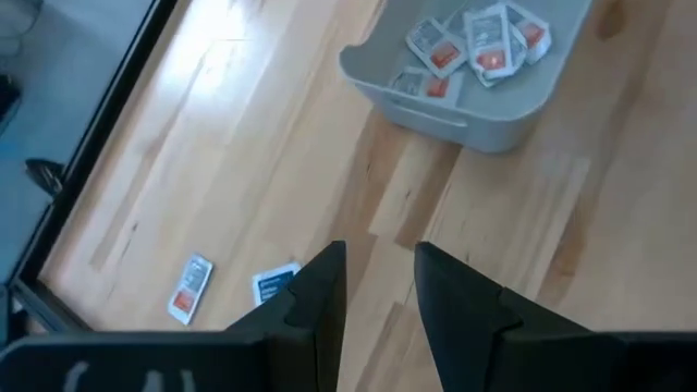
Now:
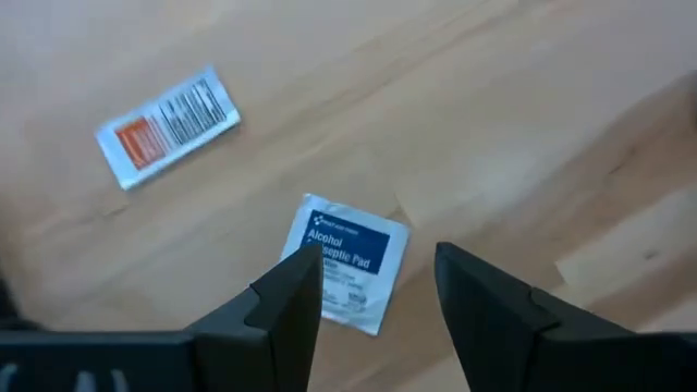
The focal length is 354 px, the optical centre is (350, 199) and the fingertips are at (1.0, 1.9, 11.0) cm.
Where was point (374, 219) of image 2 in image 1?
[283, 267]
